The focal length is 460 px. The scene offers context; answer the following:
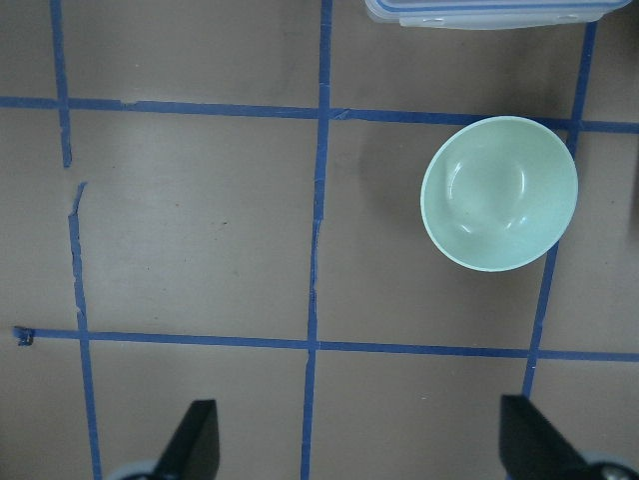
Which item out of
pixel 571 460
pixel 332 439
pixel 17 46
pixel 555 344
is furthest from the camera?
pixel 332 439

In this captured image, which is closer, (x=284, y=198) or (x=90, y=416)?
(x=284, y=198)

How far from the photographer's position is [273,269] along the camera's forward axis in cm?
48.2

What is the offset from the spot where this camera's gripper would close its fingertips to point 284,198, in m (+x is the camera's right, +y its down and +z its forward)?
(-0.049, -0.099, 0.302)

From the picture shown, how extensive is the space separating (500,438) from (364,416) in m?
0.41

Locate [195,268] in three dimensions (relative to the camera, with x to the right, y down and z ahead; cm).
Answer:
(-13.1, 3.0, 48.3)

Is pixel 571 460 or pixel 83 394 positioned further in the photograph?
pixel 83 394

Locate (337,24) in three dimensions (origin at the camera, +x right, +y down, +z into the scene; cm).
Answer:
(1.5, -19.5, 42.0)

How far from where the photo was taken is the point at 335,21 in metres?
0.42

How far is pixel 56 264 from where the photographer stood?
0.48 m

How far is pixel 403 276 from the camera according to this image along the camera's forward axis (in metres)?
0.48

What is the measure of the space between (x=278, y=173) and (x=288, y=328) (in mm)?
166

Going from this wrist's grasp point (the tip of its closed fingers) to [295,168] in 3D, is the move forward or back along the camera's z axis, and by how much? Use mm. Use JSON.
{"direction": "forward", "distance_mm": 294}

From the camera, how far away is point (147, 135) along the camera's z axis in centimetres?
44.7

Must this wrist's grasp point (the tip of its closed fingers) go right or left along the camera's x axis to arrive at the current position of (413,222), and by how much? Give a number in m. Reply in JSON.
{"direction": "right", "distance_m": 0.081}

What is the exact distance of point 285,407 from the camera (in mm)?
526

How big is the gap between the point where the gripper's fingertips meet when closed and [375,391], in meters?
0.38

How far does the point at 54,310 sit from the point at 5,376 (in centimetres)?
10.6

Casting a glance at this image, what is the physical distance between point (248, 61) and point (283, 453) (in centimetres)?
42.9

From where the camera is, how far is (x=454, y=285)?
48.6 centimetres

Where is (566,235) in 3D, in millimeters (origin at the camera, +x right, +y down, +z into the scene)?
(248, -5, 471)

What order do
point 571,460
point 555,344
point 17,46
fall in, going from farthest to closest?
point 555,344
point 17,46
point 571,460

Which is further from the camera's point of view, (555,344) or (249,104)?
(555,344)

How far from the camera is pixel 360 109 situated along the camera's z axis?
17.30 inches

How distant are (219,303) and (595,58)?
1.429 ft

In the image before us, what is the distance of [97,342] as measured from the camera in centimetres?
50.6

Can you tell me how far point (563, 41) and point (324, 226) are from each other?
0.28m
